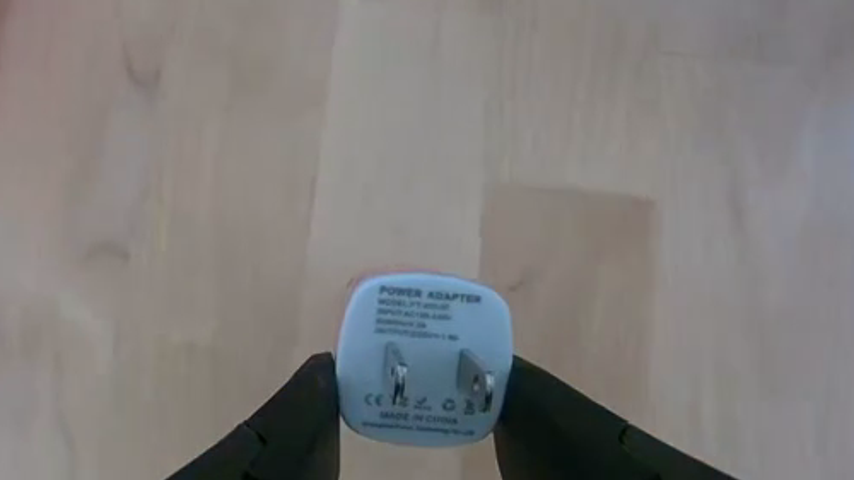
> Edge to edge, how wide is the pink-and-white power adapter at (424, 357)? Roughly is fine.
30 mm.
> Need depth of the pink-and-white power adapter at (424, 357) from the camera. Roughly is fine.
96 mm.
